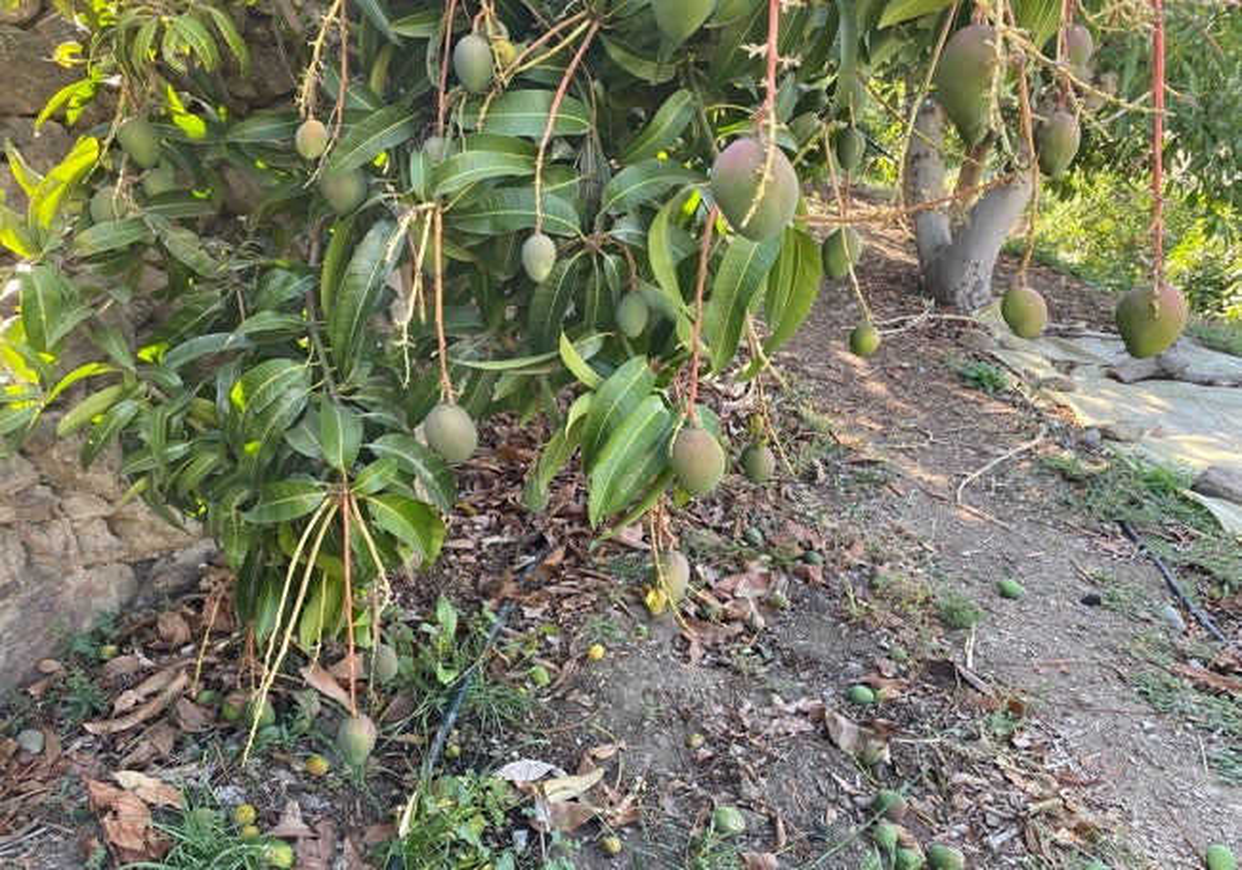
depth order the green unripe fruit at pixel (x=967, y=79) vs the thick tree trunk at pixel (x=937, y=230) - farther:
thick tree trunk
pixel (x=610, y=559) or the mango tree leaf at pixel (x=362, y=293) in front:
mango tree leaf at pixel (x=362, y=293)
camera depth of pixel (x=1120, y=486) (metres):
3.20
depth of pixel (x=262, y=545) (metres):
1.68
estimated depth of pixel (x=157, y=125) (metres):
1.64
